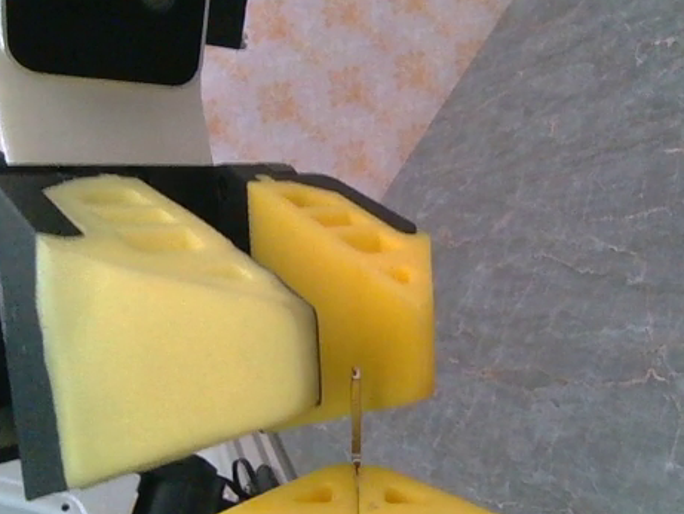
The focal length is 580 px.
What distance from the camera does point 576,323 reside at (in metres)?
0.381

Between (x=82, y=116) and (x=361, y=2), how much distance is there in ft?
2.191

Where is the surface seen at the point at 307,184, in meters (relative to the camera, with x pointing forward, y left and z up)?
(0.136, 0.008, 0.017)

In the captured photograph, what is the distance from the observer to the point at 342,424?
1.768 feet

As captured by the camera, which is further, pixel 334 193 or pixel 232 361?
pixel 334 193

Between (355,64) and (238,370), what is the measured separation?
729 mm

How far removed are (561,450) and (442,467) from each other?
9.8 centimetres

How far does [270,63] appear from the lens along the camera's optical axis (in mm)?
718

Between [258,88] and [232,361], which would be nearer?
[232,361]

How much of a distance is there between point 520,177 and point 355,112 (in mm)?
313

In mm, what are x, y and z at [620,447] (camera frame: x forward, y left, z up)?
(312, -155, -106)

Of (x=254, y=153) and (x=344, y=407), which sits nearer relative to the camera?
(x=344, y=407)

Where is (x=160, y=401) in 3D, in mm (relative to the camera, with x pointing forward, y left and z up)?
(75, 23, -19)

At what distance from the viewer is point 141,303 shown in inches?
2.94

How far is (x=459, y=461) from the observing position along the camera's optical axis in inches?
15.74

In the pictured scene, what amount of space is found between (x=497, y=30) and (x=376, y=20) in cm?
15.4

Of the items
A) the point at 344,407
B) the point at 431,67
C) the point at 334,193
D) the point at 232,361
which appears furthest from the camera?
the point at 431,67

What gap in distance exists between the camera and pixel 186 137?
0.506ft

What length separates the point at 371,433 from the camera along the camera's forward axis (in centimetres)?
49.6

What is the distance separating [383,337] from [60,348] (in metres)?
0.046

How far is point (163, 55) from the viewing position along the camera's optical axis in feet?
0.470

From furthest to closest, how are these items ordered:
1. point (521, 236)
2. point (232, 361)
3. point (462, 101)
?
point (462, 101) > point (521, 236) > point (232, 361)

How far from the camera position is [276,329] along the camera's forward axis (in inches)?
2.85
